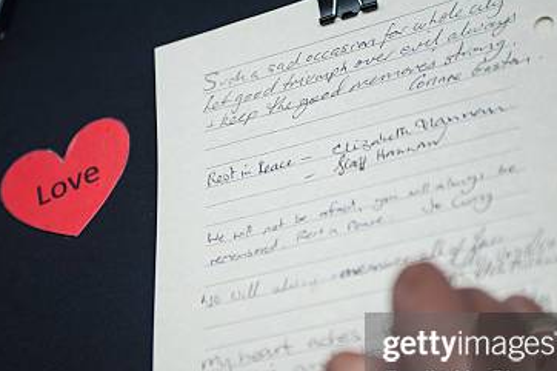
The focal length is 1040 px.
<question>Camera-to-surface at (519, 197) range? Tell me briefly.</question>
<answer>Somewhere near 31.6 centimeters.</answer>
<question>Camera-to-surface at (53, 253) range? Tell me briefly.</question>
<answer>Somewhere near 36.8 centimeters.</answer>
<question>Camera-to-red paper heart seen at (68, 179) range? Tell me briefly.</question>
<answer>Somewhere near 37.6 centimeters.</answer>
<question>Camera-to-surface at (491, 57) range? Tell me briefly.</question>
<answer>Somewhere near 33.4 centimeters.</answer>
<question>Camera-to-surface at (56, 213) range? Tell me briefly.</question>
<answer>Somewhere near 37.2 centimeters.</answer>
